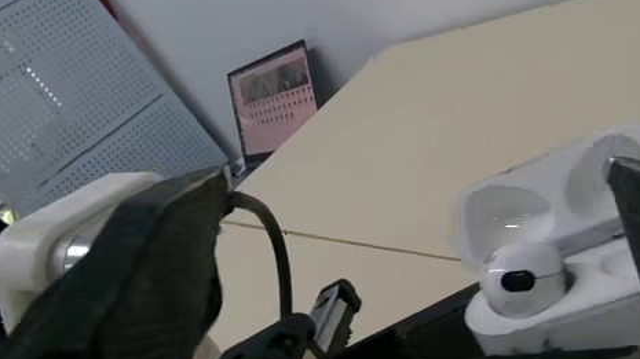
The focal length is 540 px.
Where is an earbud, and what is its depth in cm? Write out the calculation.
Location: (525, 275)
Opposite edges: (482, 290), (564, 269)
Size in the image = sqrt((564 - 482)^2 + (290 - 269)^2) = 85 px
True size ≈ 1.7 cm
Depth = focal length * true size / size in the image = 540 * 1.7 / 85 = 10.8 cm
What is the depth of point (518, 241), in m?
0.12
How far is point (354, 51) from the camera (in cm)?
92.8
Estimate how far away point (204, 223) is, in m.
0.09
